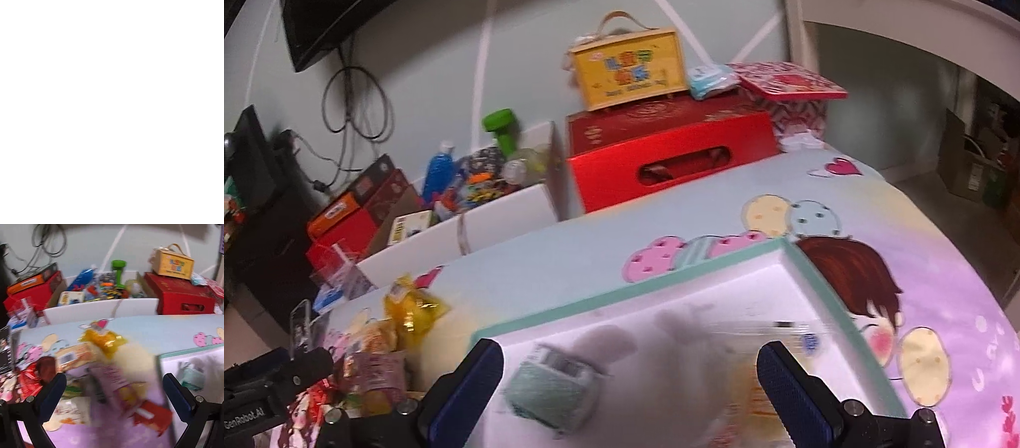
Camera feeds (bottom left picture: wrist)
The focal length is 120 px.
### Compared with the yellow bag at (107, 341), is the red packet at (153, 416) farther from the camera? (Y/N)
N

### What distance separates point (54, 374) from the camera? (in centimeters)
25.0 centimeters

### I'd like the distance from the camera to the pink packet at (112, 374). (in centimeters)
18.9 centimeters

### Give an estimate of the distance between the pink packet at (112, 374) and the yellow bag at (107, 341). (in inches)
3.7 inches

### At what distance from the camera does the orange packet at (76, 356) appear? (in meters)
0.243 meters

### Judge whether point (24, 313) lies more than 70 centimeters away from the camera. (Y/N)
N

